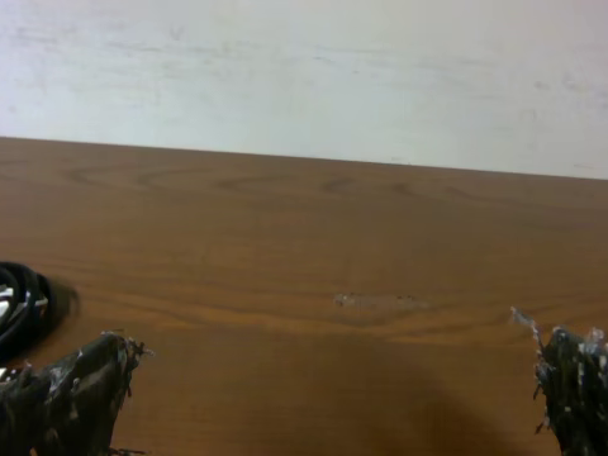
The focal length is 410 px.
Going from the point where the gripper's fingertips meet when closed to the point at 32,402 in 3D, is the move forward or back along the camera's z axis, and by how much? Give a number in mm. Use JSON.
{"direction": "back", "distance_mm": 27}

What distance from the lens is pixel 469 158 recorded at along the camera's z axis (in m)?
0.590

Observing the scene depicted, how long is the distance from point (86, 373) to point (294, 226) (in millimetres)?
373

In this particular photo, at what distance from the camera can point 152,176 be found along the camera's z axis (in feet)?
1.766

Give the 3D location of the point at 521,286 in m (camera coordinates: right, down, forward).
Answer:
(0.203, 0.055, 0.370)

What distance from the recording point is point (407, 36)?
512 mm

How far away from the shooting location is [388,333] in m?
0.320

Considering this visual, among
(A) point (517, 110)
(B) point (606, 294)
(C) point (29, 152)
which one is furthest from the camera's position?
(C) point (29, 152)

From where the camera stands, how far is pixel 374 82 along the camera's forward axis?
21.51 inches

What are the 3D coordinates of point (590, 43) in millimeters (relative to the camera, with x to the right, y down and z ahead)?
(363, -233, 494)

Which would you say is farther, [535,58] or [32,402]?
[535,58]

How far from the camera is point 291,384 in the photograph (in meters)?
0.281

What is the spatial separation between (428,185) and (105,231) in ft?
1.283

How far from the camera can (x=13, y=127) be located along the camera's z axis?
62.9 cm

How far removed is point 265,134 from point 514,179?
365 millimetres

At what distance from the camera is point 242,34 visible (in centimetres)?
53.1

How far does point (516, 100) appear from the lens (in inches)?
21.26

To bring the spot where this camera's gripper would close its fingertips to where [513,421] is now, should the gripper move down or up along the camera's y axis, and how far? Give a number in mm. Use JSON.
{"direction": "down", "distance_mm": 91}

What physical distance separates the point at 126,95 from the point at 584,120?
0.641 m

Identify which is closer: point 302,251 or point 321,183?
point 302,251

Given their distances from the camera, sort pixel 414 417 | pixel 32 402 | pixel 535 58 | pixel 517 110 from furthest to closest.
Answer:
1. pixel 517 110
2. pixel 535 58
3. pixel 414 417
4. pixel 32 402

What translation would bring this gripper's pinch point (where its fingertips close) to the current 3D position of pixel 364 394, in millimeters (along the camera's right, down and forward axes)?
(36, 78, 180)

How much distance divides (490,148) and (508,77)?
99 millimetres

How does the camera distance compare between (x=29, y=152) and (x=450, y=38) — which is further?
(x=29, y=152)

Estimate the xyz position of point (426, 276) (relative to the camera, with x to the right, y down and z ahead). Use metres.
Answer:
(0.115, 0.046, 0.380)

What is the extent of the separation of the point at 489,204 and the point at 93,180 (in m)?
0.498

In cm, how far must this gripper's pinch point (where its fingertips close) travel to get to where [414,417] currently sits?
19.8
